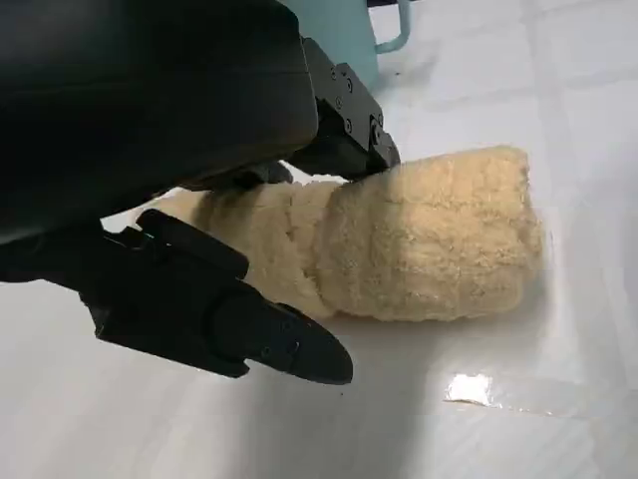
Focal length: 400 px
How far is the spot at [96, 380] from the spot at [222, 233] (mm)? Leave out the unit. -> 139
Tell me the distance from the viewpoint to the spot at [165, 60]. In mm, please. Leave out the unit. -> 59
depth of the spot at [340, 419]
In mm, please. Leave out the unit. -> 156
